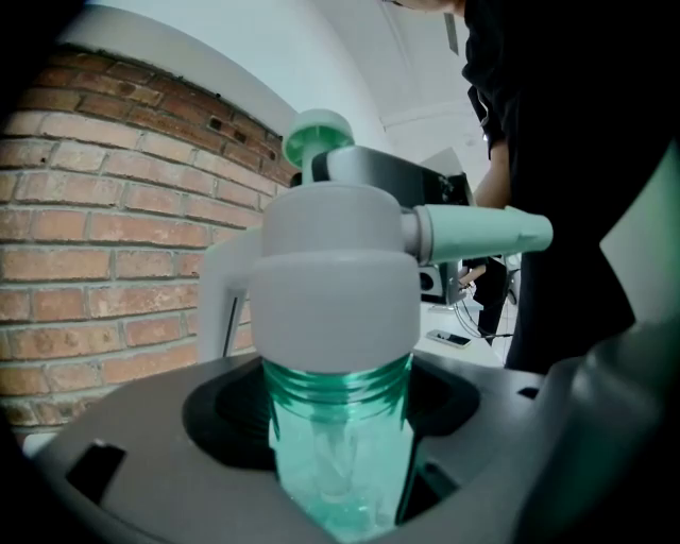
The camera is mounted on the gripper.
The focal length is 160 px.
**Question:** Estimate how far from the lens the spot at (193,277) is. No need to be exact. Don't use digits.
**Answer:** Two hundred fifty-six millimetres

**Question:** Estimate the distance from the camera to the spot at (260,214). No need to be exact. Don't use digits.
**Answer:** Four hundred one millimetres

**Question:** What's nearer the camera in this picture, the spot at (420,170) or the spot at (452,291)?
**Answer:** The spot at (420,170)

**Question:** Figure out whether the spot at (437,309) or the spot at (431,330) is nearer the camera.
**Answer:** The spot at (431,330)

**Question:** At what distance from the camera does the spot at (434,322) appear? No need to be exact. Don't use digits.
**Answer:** Six hundred seventy millimetres

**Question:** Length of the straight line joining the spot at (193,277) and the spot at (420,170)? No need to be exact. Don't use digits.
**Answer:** Three hundred eighty-four millimetres

